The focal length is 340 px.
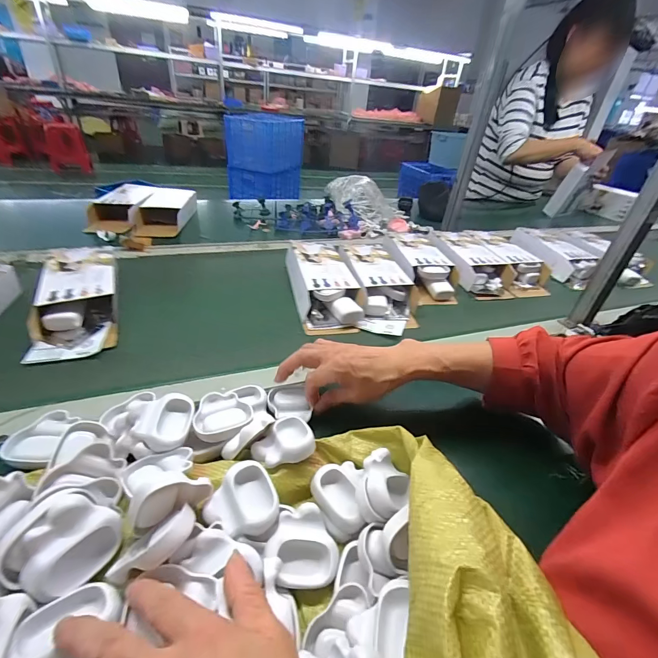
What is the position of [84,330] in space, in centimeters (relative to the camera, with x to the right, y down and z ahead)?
(-36.4, 0.1, 51.5)

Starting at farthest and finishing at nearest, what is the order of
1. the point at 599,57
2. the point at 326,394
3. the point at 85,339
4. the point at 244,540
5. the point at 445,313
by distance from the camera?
the point at 599,57, the point at 445,313, the point at 85,339, the point at 326,394, the point at 244,540

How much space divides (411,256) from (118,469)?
621 millimetres

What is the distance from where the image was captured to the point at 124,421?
359 millimetres

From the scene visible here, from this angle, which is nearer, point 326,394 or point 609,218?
point 326,394

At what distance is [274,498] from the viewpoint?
319 mm

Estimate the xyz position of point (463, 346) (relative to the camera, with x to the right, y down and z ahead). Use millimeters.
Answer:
(166, 21, 422)

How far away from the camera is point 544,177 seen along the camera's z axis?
1.36 m

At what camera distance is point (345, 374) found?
0.39m

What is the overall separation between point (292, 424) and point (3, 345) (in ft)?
1.38

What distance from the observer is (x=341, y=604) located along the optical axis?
0.28m

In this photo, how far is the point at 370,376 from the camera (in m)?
0.39

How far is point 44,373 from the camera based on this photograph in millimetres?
444

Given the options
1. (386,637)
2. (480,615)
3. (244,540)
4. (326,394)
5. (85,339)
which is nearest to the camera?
(480,615)

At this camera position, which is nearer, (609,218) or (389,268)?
(389,268)

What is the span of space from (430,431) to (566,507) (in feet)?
0.52

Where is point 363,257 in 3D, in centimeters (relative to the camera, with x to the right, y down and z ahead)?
(7.2, -14.9, 70.6)

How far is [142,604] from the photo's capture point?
221mm

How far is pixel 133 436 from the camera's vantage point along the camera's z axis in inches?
13.76

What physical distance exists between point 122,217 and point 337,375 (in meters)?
0.75

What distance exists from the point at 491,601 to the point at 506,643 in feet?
0.05

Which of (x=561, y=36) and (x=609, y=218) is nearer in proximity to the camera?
(x=561, y=36)

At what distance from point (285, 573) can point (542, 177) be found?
161.8cm
